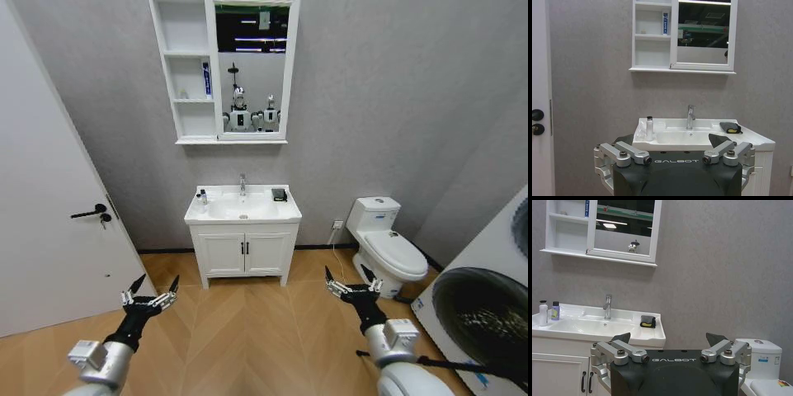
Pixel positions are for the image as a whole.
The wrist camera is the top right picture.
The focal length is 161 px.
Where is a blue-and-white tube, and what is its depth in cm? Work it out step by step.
Location: (665, 23)
Edges: (665, 10), (665, 34)
Size in pixels = 34 - 10 = 24 px
Actual size ~ 17.5 cm
Distance = focal length * actual size / size in pixels = 161 * 17.5 / 24 = 117.4 cm
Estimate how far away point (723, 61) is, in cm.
121.0
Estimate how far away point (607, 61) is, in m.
1.23
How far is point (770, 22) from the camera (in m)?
1.28
